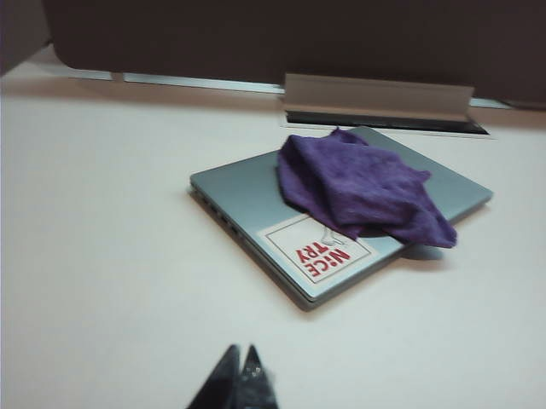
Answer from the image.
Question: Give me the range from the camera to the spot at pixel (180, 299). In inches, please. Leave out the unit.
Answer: 13.5

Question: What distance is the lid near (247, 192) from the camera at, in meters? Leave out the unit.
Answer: 0.451

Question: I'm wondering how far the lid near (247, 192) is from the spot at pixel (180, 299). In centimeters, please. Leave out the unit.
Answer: 15.6

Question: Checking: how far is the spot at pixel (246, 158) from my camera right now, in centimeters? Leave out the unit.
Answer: 55.9

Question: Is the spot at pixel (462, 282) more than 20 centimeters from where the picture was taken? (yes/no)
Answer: Yes

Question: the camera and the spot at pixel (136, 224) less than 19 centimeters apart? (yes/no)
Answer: No

